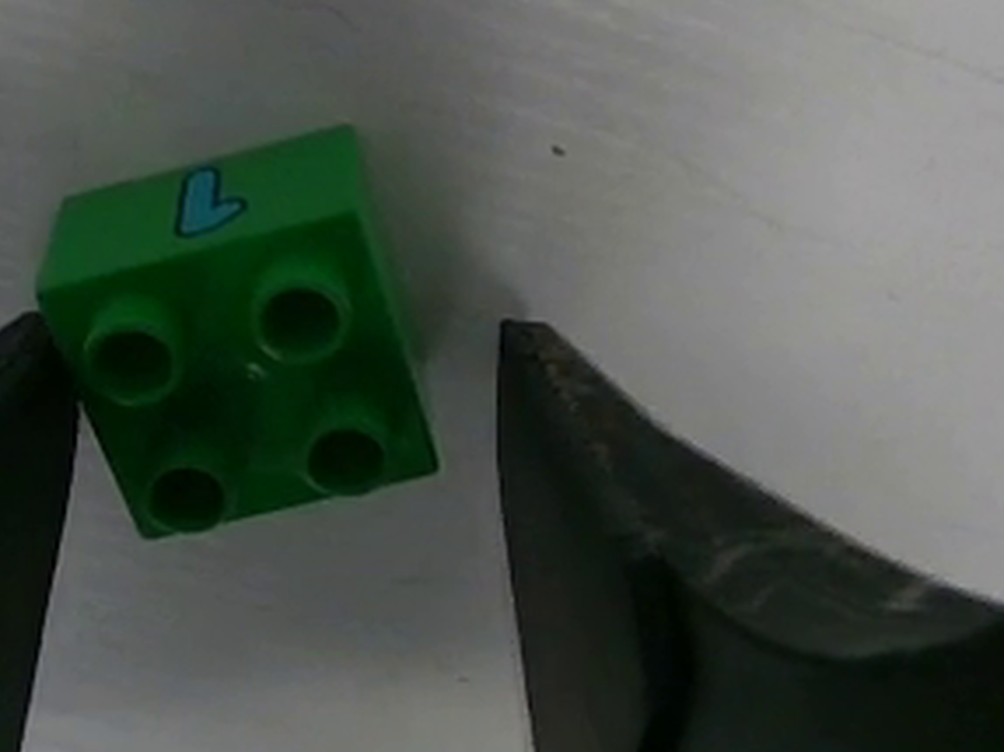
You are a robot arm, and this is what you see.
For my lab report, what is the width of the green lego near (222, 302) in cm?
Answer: 3.1 cm
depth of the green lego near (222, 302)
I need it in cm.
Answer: 12.8 cm
